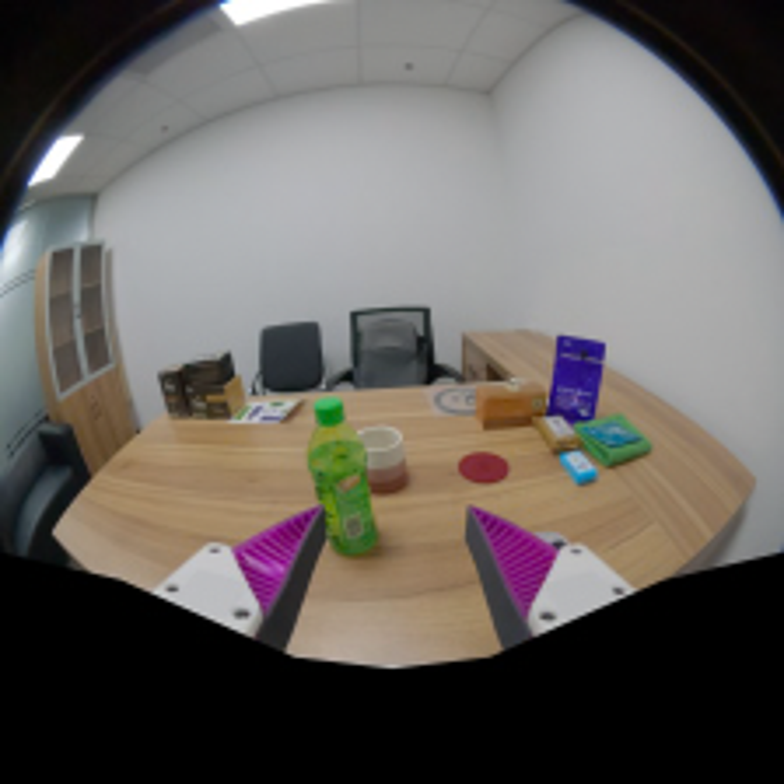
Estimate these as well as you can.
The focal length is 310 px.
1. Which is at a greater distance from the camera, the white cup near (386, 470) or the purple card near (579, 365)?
purple card
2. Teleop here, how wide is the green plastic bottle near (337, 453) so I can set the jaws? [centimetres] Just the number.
5.4
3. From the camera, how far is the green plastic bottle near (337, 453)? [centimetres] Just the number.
29.1
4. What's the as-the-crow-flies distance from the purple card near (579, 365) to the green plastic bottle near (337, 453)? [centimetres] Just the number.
54.8
